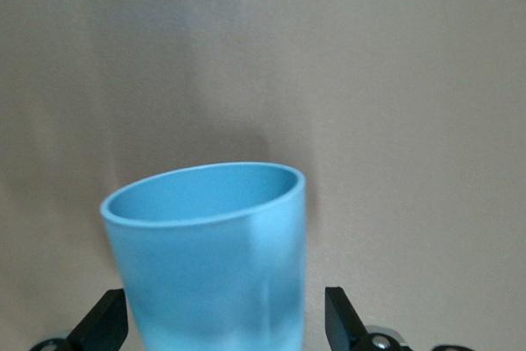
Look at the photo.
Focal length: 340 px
**depth of the cup seen at (213, 251)
I need it in millimeters.**
approximately 115 mm

**Relative to the gripper's current aim, how far over and up or down is the cup seen at (213, 251), in millimeters?**
2 mm left / 38 mm up

